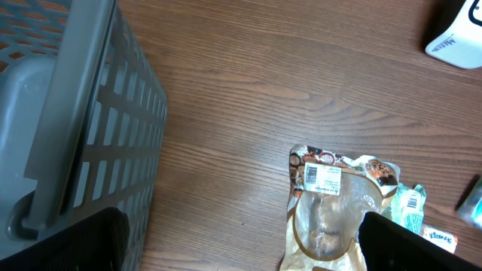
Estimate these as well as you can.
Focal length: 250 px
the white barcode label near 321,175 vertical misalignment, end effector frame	127 millimeters down
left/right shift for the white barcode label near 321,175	111 millimeters to the right
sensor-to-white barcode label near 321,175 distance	340 millimeters
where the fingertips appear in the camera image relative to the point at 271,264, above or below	above
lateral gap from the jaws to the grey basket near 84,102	68 millimeters to the left
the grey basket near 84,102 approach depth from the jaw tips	31 millimeters
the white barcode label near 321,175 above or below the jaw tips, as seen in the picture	above
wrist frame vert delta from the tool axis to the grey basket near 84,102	39 millimeters up
